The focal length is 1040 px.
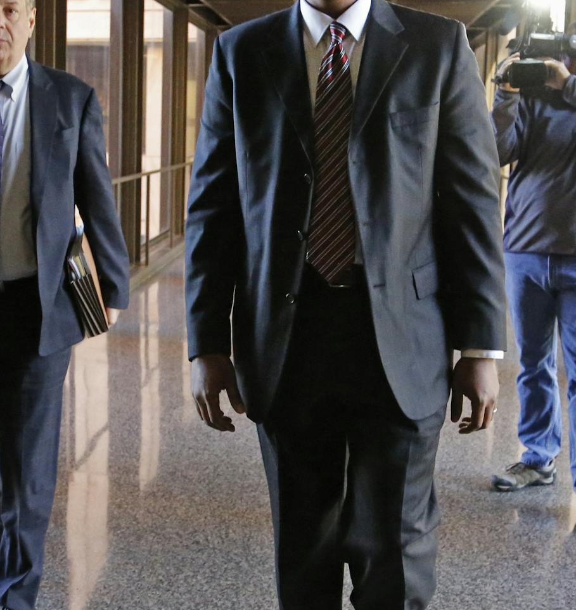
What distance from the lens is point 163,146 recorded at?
35.7 feet

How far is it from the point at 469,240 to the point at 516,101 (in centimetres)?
185

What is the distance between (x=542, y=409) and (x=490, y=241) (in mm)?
2042

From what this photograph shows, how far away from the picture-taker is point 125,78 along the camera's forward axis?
873 centimetres

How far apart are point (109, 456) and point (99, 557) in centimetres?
99

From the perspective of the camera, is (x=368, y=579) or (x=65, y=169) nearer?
(x=368, y=579)

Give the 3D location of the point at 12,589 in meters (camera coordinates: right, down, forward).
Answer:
(-0.65, 0.67, 2.43)

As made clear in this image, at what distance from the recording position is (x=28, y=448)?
243cm

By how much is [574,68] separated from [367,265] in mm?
2150

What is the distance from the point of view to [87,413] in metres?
4.61

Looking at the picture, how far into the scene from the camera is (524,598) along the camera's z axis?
2.87m

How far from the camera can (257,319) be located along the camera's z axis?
186cm

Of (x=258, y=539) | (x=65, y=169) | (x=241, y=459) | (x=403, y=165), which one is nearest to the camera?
(x=403, y=165)

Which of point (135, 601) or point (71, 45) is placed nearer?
point (135, 601)

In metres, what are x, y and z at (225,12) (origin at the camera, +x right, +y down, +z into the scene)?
(-0.73, -3.43, 12.18)

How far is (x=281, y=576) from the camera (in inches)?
78.3

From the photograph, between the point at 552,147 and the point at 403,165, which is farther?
the point at 552,147

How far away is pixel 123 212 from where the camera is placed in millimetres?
8942

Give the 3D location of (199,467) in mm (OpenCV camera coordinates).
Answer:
(-334, 618, 3934)

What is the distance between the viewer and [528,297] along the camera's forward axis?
3629mm

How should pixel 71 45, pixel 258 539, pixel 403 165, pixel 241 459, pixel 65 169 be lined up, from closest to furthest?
pixel 403 165 < pixel 65 169 < pixel 258 539 < pixel 241 459 < pixel 71 45

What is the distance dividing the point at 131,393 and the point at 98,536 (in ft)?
5.94

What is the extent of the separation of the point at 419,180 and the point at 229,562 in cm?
159
